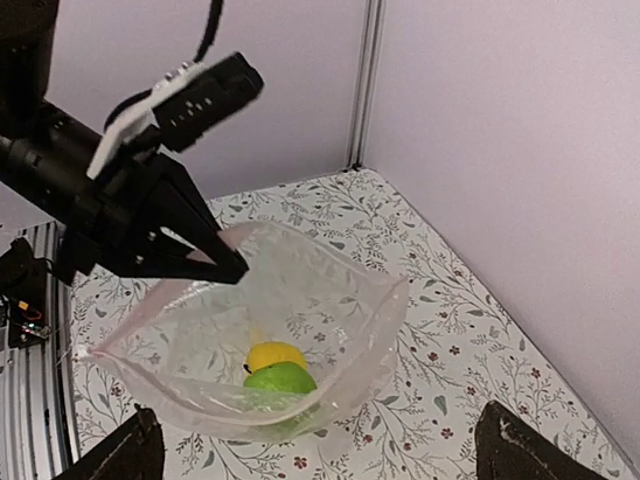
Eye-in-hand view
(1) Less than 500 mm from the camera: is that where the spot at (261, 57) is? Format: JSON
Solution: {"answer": false}
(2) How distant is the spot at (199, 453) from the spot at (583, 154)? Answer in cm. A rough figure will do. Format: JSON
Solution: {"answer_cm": 64}
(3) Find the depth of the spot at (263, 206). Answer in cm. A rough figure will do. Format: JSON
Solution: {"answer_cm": 81}
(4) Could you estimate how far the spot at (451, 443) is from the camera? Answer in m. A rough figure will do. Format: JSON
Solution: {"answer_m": 0.47}
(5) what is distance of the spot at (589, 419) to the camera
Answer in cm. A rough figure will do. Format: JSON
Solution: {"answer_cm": 48}
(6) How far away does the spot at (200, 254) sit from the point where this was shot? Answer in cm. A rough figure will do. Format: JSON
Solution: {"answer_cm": 24}
